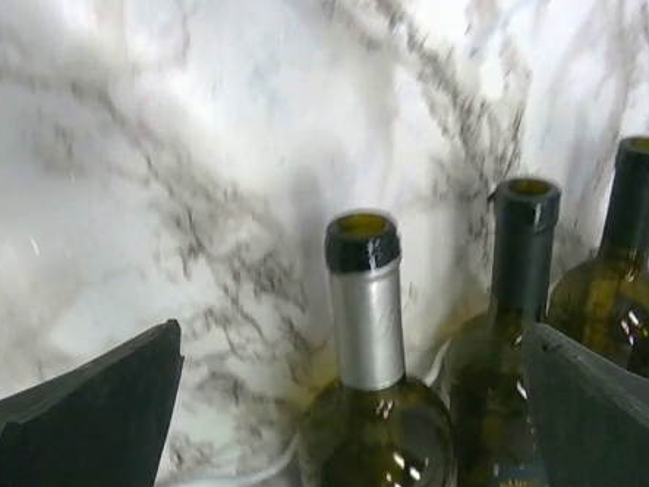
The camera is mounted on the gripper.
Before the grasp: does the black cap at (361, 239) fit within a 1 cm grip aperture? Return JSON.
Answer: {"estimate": false}
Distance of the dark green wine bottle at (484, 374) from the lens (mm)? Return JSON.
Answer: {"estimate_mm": 295}
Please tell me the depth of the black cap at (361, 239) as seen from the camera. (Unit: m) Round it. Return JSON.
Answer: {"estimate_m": 0.21}
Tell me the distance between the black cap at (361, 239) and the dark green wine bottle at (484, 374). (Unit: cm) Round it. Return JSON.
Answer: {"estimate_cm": 13}
